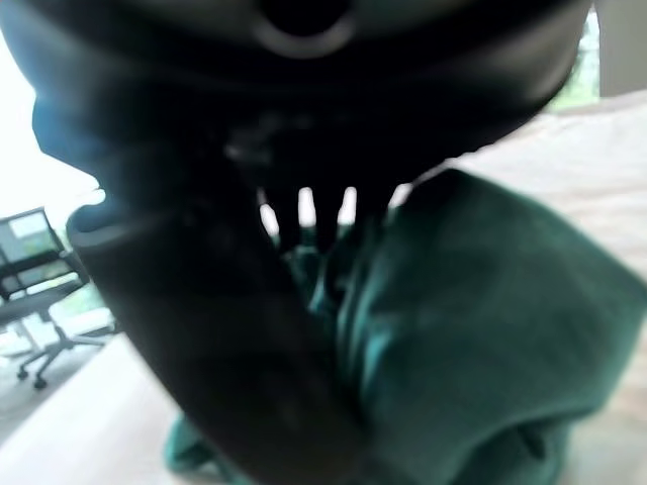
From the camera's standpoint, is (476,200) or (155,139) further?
(476,200)

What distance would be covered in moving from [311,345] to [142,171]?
51mm

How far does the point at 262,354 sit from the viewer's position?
2.68 inches

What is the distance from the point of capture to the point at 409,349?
0.083 m

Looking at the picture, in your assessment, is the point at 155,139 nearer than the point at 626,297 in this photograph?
Yes

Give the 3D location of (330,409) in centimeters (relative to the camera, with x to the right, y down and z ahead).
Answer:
(0.2, 3.8, 7.3)

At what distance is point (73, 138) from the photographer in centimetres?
6.1

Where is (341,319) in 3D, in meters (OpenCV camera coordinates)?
(0.006, 0.020, 0.093)

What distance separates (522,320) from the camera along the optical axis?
8.2cm

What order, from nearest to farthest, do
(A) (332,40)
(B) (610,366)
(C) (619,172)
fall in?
(A) (332,40)
(B) (610,366)
(C) (619,172)

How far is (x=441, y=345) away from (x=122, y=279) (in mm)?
78

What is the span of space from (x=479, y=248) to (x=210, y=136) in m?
0.075

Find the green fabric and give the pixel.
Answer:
(486, 344)

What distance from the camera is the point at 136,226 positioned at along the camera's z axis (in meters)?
0.062

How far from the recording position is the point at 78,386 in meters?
0.267

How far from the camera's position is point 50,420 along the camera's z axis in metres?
0.225

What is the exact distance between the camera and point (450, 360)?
0.082 metres

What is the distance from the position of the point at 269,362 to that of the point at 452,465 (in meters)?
0.063
